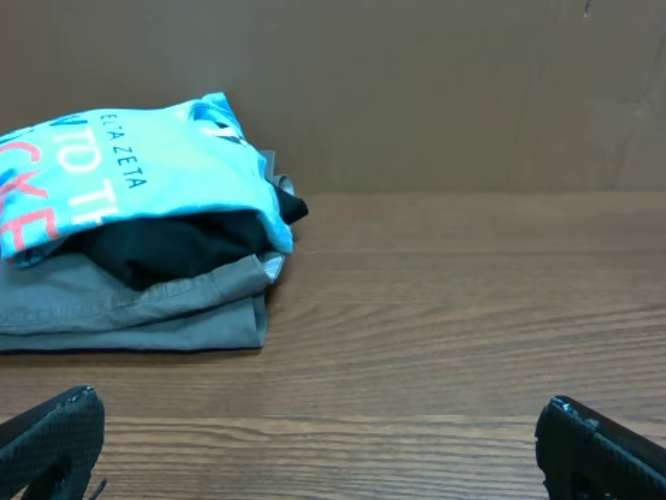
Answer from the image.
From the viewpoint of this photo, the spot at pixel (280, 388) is 13 inches away.
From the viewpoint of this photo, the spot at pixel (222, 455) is 11 inches away.
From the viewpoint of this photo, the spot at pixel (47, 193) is 13 inches away.
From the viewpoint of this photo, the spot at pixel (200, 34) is 20 inches away.
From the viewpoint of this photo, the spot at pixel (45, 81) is 21 inches away.
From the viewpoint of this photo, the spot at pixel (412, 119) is 22 inches away.
